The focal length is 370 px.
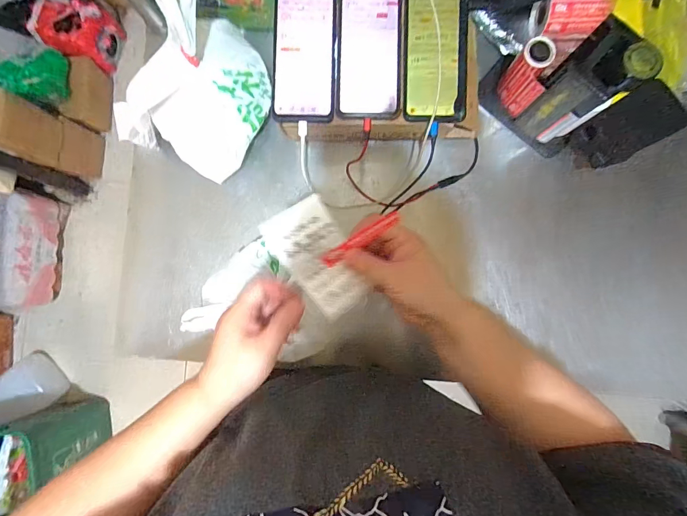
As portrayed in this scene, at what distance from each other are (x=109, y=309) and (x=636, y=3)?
1.633 meters

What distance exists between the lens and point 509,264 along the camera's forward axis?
0.541m

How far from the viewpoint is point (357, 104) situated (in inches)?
17.89

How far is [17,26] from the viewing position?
1.128 m

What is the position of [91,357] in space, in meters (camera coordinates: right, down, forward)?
(-0.956, 0.376, 1.393)

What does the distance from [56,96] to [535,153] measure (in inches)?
53.82

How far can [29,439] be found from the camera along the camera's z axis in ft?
3.536

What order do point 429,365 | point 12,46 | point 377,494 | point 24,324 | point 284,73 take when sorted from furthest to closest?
point 24,324
point 12,46
point 284,73
point 429,365
point 377,494

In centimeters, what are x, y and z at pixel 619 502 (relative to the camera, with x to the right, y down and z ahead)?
(18.8, 16.6, 25.3)

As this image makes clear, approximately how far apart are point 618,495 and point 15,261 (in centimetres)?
147.0

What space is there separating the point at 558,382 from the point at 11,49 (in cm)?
164.6

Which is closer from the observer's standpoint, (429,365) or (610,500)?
(610,500)

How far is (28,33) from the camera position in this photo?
1149 mm

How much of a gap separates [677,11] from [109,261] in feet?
5.336

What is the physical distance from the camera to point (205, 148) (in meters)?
0.499

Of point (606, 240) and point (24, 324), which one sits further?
point (24, 324)

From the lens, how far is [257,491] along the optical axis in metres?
0.236

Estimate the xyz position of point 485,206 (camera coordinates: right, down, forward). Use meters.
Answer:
(0.210, -0.077, 0.551)

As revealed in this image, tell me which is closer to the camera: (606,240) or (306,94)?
(306,94)

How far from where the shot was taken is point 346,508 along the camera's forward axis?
0.226m

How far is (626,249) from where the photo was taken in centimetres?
57.3

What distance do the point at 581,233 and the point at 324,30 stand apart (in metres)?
0.462

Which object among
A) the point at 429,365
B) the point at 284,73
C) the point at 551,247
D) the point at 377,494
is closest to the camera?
the point at 377,494
